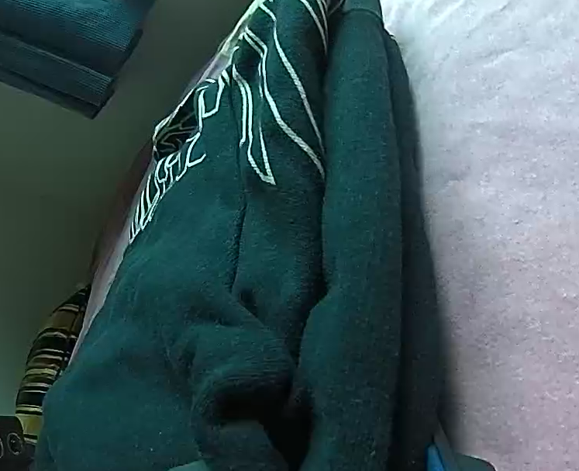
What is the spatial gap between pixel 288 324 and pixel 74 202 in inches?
54.21

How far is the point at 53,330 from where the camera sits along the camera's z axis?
94.0cm

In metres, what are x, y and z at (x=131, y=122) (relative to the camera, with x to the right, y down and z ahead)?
(-0.374, -0.275, 1.064)

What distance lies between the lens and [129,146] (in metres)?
1.128

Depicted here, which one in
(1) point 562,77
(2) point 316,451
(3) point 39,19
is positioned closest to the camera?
(2) point 316,451

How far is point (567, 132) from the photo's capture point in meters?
0.124

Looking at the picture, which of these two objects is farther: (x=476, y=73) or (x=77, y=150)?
(x=77, y=150)

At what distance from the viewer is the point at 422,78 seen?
0.206 m

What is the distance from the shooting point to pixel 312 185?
156 mm

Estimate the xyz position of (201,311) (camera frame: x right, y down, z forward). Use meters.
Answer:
(-0.028, 0.023, 0.147)

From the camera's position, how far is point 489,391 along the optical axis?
4.40 inches

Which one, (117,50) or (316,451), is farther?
(117,50)

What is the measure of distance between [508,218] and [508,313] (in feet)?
0.101

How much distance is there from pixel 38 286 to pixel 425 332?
140.1 cm

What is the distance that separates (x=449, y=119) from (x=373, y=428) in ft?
0.416

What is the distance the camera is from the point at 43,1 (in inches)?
27.42

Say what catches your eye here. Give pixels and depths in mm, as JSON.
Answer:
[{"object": "striped cushion", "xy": [46, 358], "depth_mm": 903}]

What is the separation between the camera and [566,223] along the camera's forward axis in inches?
4.45
